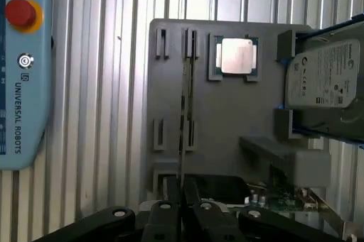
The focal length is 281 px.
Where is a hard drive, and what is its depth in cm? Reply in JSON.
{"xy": [333, 80], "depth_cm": 26.2}
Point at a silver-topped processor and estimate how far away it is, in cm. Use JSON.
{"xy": [237, 57], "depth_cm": 33.8}
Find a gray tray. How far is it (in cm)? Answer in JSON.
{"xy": [230, 119], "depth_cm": 35.2}
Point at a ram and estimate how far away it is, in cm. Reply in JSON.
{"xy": [182, 97], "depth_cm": 34.8}
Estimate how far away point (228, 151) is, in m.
0.352
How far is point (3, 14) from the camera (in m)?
0.308
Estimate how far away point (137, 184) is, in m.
0.357
